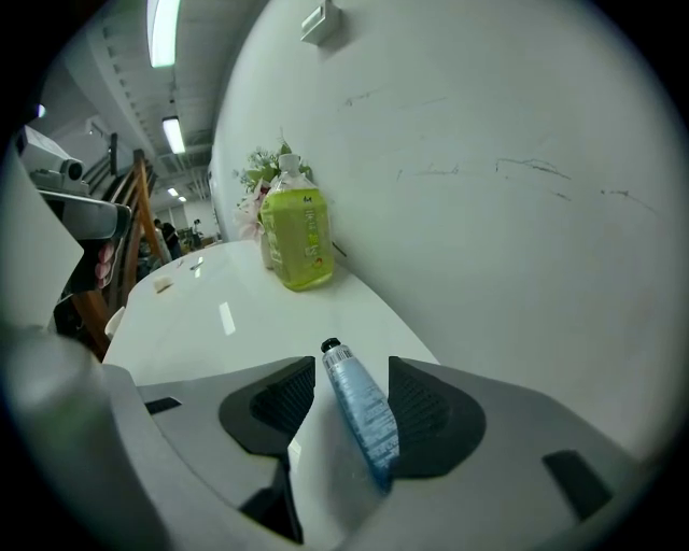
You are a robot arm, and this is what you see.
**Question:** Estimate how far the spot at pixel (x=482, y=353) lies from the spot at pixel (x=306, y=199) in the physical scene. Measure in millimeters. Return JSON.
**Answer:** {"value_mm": 363}

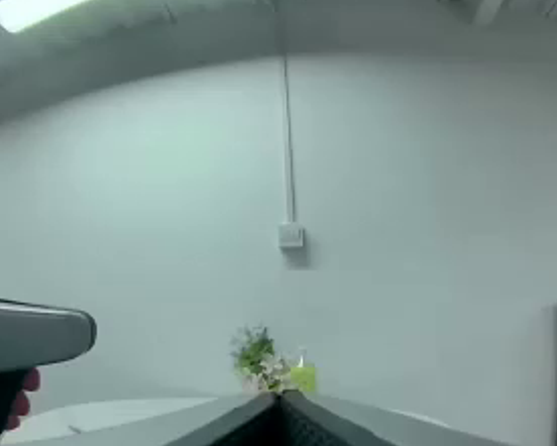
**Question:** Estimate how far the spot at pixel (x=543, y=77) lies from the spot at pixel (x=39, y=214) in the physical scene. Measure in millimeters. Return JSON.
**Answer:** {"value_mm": 2651}

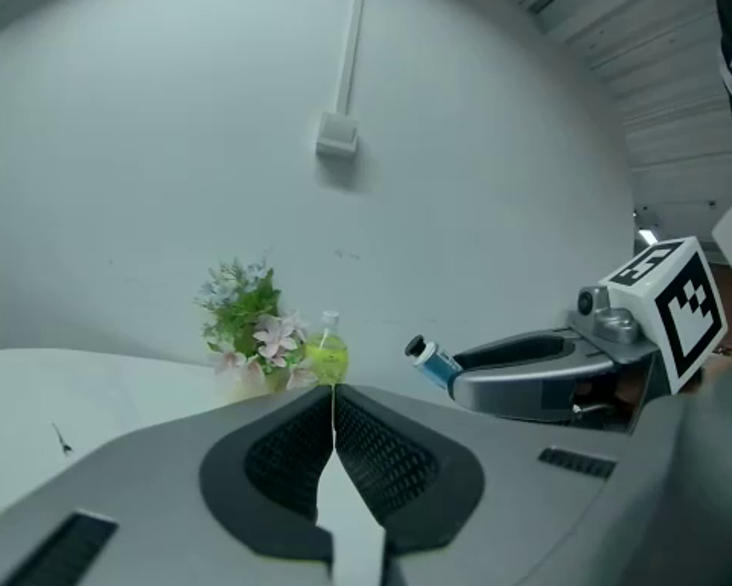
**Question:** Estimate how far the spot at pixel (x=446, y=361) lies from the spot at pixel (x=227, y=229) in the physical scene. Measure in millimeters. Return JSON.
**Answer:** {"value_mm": 501}

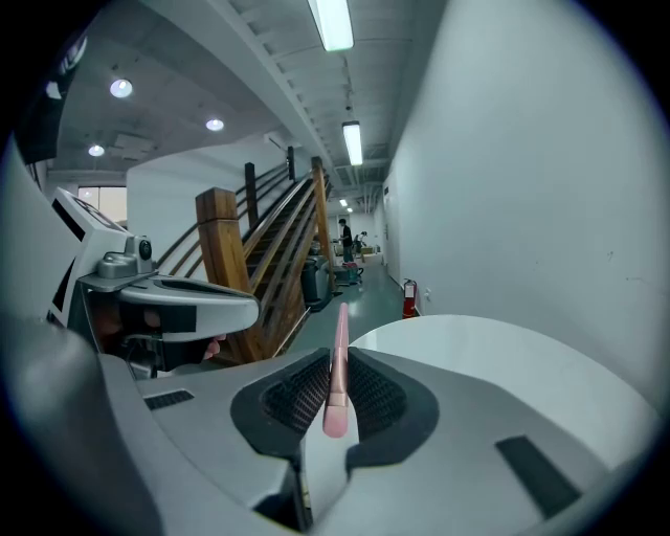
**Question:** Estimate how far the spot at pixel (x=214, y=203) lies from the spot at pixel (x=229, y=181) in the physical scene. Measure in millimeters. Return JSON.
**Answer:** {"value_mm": 2513}

